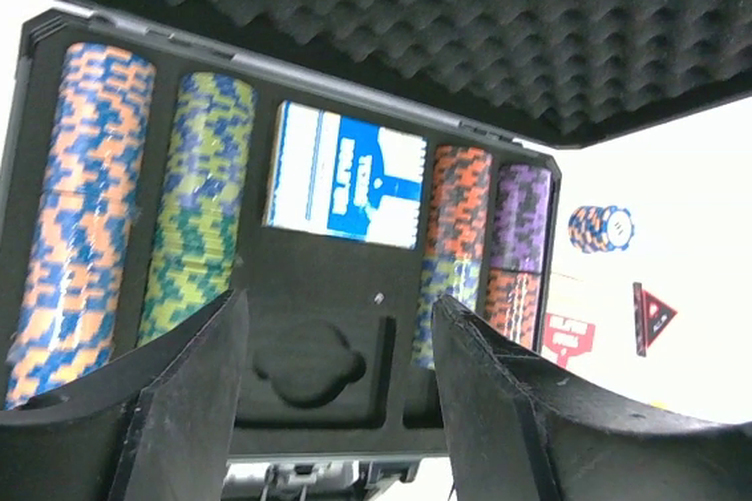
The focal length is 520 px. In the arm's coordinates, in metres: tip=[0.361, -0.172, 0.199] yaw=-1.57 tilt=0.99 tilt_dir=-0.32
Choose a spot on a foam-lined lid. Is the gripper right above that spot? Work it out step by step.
Foam-lined lid: at (558, 33)
Spot straight below the gripper: (208, 286)
Error right in the image ≈ 0.143 m
Error up in the image ≈ 0.127 m
Image right, in the arm's axes = (cos(yaw), sin(yaw)) = (cos(-1.57), sin(-1.57)) = (0.001, -1.000)
Image up, in the arm's axes = (-sin(yaw), cos(yaw)) = (1.000, 0.001)
Move = error right × image right + error up × image up = 0.143 × (0.001, -1.000) + 0.127 × (1.000, 0.001) = (0.127, -0.143) m
Goal = tip + move = (0.361, -0.172) + (0.127, -0.143) = (0.488, -0.315) m
Length of the move = √(0.127² + (-0.143)²) = 0.191 m
Lined up (within 0.02 m)? 0.191 ≥ 0.02, so no
